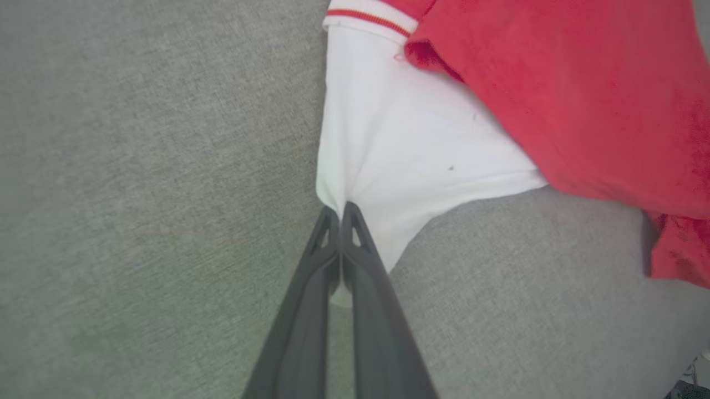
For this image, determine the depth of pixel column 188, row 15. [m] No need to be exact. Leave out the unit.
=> 0.14
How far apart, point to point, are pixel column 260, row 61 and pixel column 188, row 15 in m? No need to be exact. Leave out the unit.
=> 0.05
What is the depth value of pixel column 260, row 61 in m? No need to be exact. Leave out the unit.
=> 0.14
